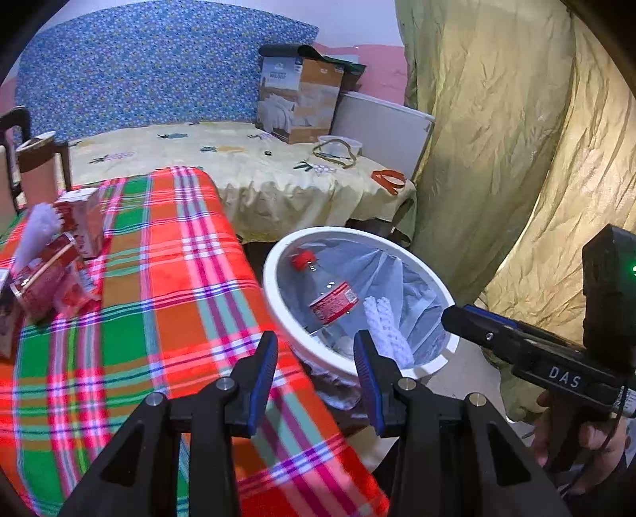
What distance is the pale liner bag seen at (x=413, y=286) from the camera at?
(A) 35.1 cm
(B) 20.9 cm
(A) 35.1 cm
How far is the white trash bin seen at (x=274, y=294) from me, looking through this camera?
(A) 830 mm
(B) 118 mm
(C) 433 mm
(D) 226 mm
(D) 226 mm
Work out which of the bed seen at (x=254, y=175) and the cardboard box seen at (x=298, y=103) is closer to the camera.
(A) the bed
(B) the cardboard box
(A) the bed
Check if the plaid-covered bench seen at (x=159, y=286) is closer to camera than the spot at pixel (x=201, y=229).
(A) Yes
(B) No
(A) Yes
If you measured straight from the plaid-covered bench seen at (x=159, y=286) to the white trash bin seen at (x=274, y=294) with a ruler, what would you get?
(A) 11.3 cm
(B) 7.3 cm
(A) 11.3 cm
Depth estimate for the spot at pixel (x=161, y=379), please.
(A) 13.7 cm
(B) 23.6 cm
(A) 13.7 cm
